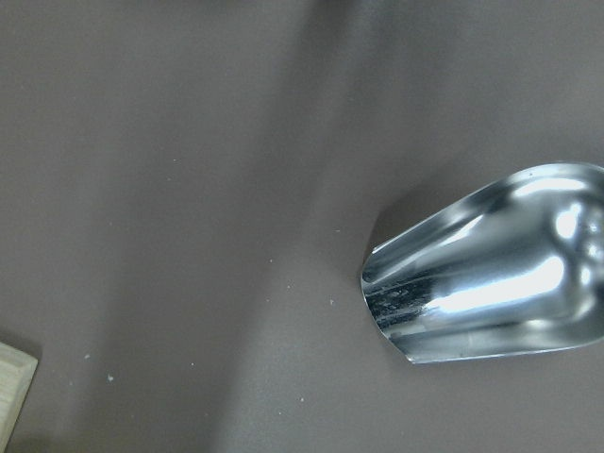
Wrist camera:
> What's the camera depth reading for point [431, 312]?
Roughly 9.6 inches
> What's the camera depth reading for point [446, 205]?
Roughly 9.9 inches
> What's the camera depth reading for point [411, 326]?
Roughly 9.7 inches
